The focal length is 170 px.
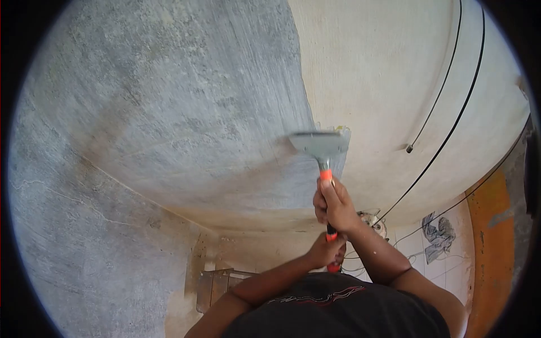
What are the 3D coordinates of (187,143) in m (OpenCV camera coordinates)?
(-0.184, -0.066, 0.336)

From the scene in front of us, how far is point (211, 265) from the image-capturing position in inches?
50.83

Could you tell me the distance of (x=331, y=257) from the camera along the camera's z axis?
0.323m

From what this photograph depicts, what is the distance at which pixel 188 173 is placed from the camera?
0.467m

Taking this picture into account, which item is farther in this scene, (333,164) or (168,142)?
(333,164)

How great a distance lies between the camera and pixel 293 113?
0.861 feet

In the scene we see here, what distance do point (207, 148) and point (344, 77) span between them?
0.973 ft

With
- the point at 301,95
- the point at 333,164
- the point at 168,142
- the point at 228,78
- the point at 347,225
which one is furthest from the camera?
the point at 333,164

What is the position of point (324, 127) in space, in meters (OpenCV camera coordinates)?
(0.089, -0.082, 0.286)

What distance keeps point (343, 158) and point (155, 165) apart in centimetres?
51.0

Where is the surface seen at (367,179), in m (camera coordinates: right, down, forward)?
(0.276, 0.014, 0.460)

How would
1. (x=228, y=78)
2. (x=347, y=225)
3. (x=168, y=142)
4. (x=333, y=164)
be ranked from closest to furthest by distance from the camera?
1. (x=228, y=78)
2. (x=347, y=225)
3. (x=168, y=142)
4. (x=333, y=164)

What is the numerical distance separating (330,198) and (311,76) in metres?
0.202

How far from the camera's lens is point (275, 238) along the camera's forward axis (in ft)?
4.490

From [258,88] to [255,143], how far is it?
132 mm

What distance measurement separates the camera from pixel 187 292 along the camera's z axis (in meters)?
0.911

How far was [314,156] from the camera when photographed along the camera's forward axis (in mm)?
296

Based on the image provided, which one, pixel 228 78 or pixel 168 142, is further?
pixel 168 142

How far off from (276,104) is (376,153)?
0.818 ft

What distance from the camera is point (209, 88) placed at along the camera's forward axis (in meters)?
0.217

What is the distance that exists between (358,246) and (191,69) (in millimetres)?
421

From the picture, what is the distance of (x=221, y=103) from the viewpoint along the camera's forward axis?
0.245 meters
